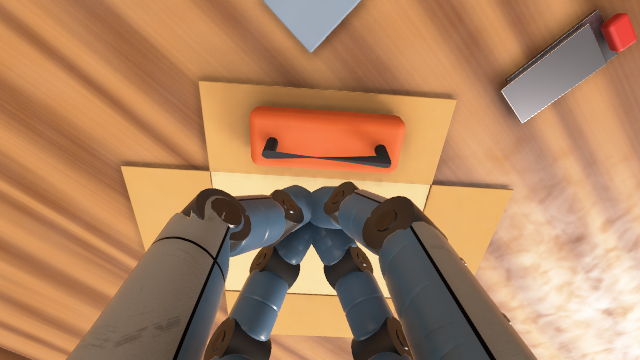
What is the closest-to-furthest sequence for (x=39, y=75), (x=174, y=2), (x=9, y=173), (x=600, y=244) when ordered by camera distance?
1. (x=174, y=2)
2. (x=39, y=75)
3. (x=9, y=173)
4. (x=600, y=244)

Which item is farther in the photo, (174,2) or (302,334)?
(302,334)

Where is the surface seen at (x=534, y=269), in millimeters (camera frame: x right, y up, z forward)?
(262, -109, 355)

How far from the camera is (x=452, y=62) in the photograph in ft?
0.786

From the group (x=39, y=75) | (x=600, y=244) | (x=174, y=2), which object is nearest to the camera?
(x=174, y=2)

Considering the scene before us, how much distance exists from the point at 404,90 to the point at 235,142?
0.157 metres

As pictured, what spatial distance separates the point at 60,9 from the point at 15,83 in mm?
82

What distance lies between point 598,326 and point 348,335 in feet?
1.156

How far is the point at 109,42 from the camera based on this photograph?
231 mm

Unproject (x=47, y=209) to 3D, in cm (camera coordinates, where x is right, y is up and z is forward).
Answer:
(-29.0, -3.1, 30.9)

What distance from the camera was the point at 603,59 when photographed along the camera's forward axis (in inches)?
9.09

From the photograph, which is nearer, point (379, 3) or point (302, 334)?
point (379, 3)

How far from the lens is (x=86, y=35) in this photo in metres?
0.229

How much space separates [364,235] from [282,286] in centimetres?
5.4

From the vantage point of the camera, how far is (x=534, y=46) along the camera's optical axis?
0.767ft

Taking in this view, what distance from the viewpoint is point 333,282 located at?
126 millimetres

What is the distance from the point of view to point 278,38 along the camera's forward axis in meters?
0.230

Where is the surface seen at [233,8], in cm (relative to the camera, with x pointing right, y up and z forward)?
(-6.5, 13.0, 22.0)

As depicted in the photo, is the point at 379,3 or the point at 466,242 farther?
the point at 466,242

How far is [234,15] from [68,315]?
17.65 inches

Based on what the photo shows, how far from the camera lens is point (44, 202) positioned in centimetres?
30.5

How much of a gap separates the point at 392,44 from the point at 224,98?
5.74 inches

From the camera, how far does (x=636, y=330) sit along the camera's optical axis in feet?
1.362
